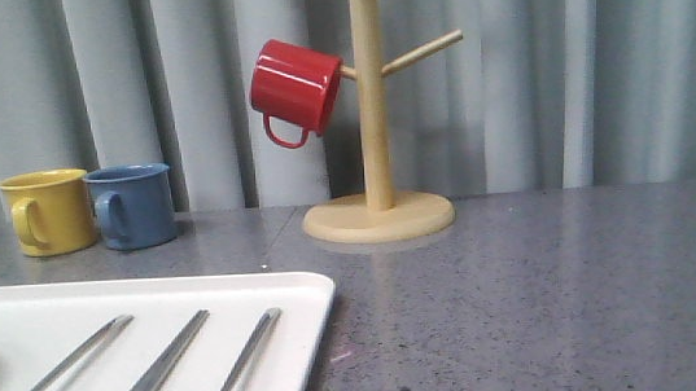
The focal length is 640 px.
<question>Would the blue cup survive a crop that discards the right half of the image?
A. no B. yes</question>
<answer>B</answer>
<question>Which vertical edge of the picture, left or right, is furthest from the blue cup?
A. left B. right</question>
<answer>B</answer>
